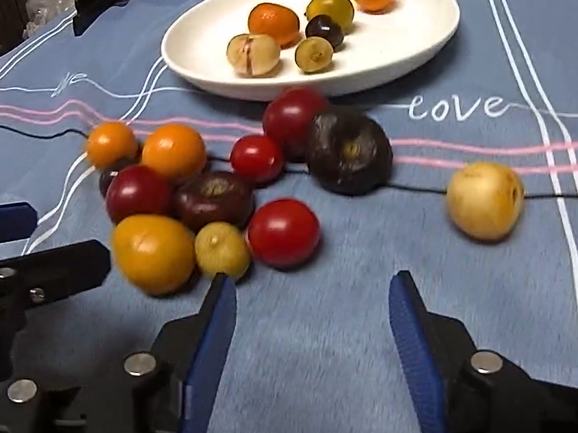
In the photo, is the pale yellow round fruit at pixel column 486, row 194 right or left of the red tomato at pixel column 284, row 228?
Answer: right
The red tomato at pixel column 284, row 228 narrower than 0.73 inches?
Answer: no
